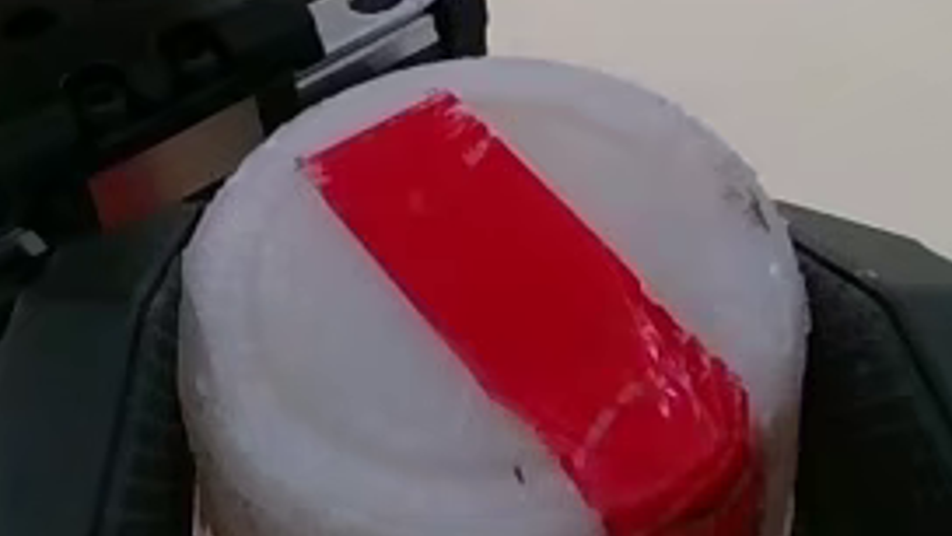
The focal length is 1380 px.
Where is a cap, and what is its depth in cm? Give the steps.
Location: (488, 338)
Opposite edges: (183, 395), (796, 395)
Apparent span = 796 - 183 = 613 px
Physical span ≈ 3.5 cm
Distance = focal length · physical span / apparent span = 1380 · 3.5 / 613 = 7.9 cm
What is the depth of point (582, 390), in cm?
7.7
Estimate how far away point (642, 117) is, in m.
0.092
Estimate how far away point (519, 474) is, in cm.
7.4
